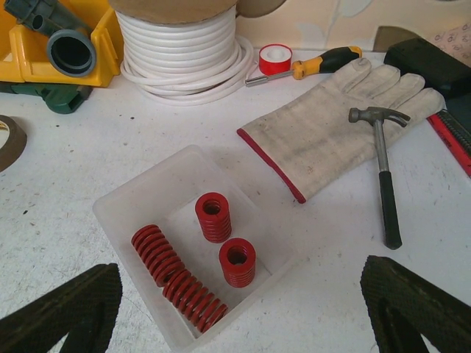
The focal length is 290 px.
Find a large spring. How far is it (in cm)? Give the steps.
Pixel: (192, 298)
Edge pixels: (181, 312), (206, 287)
Span in pixels = √((206 − 181)² + (312 − 287)²) = 35 px
Actual span ≈ 2.8 cm
Depth = focal length × actual span / span in pixels = 290 × 2.8 / 35 = 23.2 cm
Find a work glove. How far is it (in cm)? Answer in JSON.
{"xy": [306, 140], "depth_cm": 34.5}
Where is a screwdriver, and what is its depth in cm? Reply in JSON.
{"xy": [327, 62], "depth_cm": 42.0}
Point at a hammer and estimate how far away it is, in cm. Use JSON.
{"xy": [375, 115], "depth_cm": 33.6}
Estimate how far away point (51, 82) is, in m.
0.419
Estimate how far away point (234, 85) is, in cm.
41.8
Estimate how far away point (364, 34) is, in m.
0.478
